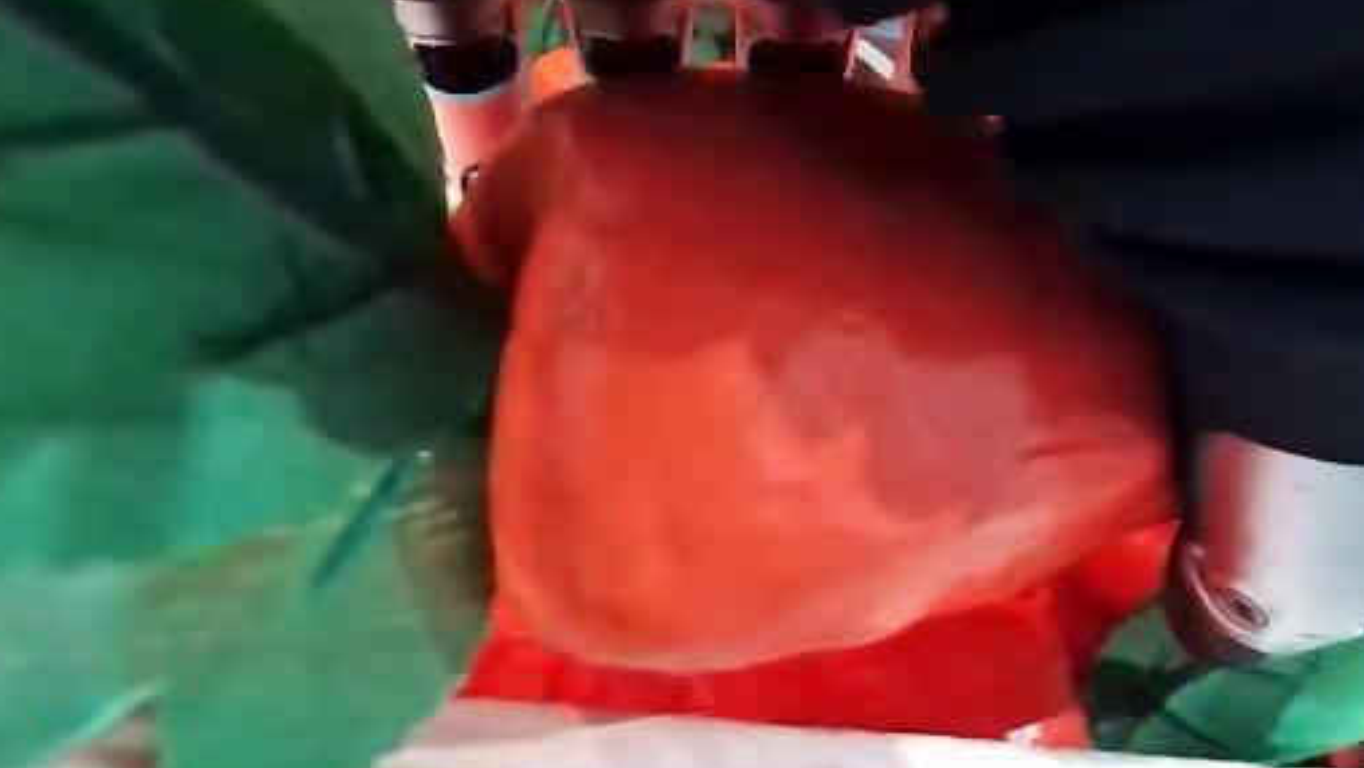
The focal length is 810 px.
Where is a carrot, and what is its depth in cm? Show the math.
Location: (796, 417)
Endpoints: (498, 393), (1139, 327)
Size in pixels = √((1139 - 498)² + (393 - 327)²) = 644 px
True size ≈ 6.1 cm
Distance = focal length × true size / size in pixels = 810 × 6.1 / 644 = 7.7 cm
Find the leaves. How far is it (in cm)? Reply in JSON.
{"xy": [98, 283], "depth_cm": 4.9}
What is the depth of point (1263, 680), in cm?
12.3
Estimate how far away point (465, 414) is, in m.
0.077
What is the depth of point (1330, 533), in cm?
7.2
